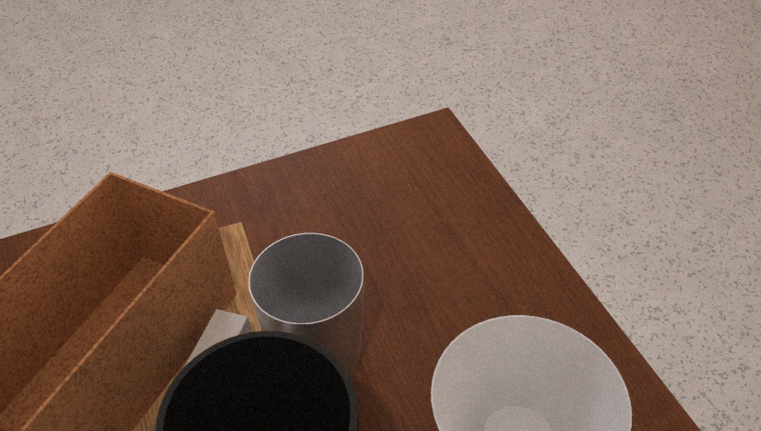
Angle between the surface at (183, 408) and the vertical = 0°
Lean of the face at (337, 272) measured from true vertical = 3°
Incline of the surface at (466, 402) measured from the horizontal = 57°
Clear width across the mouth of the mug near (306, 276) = 0.097 metres
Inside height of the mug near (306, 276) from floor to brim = 0.129 metres
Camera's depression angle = 48°
